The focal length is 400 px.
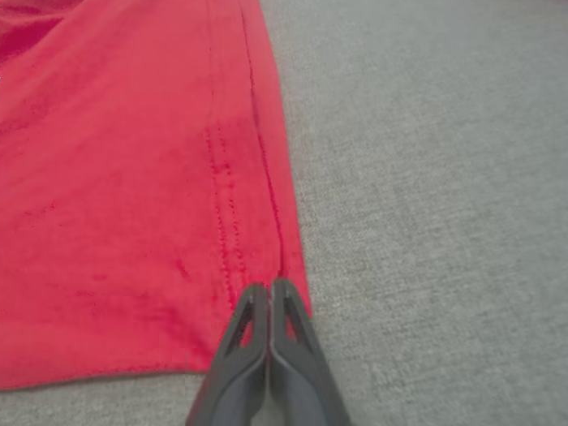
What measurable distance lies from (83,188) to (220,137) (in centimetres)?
5.2

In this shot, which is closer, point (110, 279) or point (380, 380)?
point (380, 380)

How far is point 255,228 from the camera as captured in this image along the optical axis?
118 mm

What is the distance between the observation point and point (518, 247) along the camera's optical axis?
0.10 metres

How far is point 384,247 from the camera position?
4.25 inches

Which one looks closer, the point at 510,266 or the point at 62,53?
the point at 510,266

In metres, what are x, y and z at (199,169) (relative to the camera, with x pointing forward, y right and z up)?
(0.135, -0.029, 0.014)

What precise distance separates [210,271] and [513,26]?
0.482 feet

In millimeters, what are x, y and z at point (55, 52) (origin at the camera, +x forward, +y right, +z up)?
(207, -117, 82)

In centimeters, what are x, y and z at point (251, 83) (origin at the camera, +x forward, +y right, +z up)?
(15.8, -1.3, 4.9)

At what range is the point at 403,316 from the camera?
0.10 metres

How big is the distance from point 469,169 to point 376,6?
10.8cm

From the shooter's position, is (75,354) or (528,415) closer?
(528,415)

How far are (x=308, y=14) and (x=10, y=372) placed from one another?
18.9 cm

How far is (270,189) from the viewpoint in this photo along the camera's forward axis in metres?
0.13

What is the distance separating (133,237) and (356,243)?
0.07m

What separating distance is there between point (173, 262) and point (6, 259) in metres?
0.06

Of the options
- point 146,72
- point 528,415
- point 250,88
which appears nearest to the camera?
point 528,415

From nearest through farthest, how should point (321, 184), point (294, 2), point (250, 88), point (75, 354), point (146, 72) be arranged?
point (75, 354)
point (321, 184)
point (250, 88)
point (146, 72)
point (294, 2)

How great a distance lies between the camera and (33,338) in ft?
0.36

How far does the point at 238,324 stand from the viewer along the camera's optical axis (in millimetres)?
84

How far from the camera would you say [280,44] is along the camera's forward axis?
0.18 m

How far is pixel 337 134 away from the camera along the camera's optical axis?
0.452 ft
